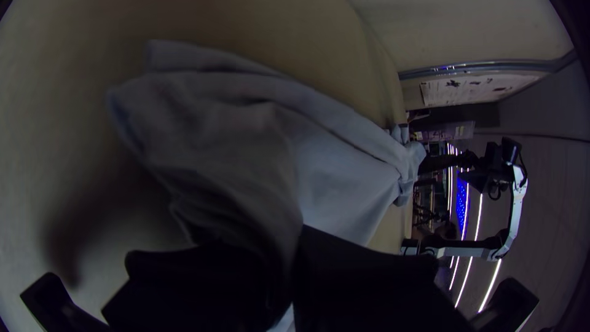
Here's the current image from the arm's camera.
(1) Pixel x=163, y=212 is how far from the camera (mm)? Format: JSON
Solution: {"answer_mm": 81}
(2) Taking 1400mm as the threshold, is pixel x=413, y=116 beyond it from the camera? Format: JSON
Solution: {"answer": true}
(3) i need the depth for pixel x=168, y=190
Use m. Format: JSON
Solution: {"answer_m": 0.082}
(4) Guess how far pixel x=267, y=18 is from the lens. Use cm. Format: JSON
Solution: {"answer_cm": 14.3}
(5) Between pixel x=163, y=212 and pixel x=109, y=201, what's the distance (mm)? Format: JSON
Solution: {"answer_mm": 26}
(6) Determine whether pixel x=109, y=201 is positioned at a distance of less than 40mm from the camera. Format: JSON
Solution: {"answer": false}
